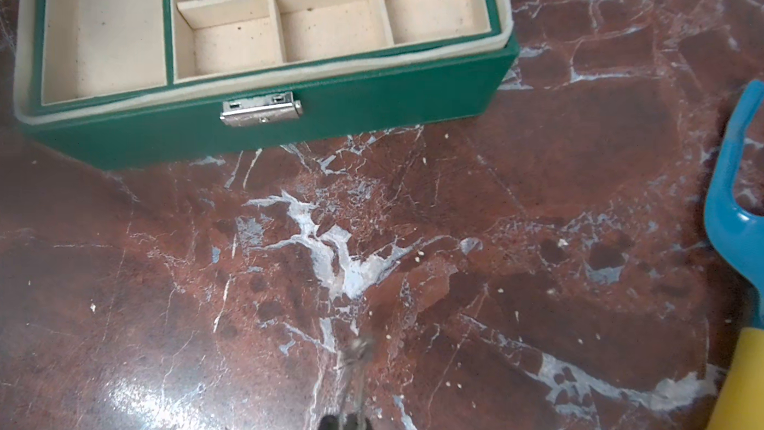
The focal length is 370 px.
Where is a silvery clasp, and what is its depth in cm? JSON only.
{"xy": [260, 108], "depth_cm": 16.5}
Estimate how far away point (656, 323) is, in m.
0.189
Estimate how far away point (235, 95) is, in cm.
16.6
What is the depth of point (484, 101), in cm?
19.6
